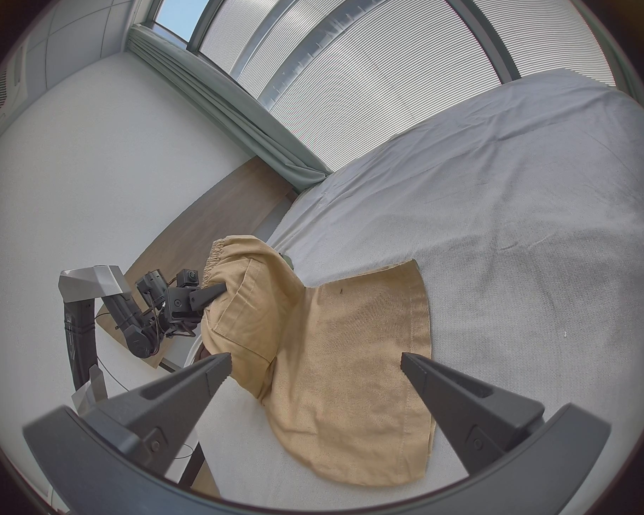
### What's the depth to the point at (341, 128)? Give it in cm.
103.6 centimetres from the camera.

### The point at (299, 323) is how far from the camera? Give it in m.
0.309 metres from the camera.

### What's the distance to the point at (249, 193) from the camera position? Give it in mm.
The point at (249, 193) sits about 1165 millimetres away.

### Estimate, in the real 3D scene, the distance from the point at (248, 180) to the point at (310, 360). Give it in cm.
I get 127.1 centimetres.

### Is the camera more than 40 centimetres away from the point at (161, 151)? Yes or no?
Yes.

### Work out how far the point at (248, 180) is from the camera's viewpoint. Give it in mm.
Roughly 1186 millimetres.

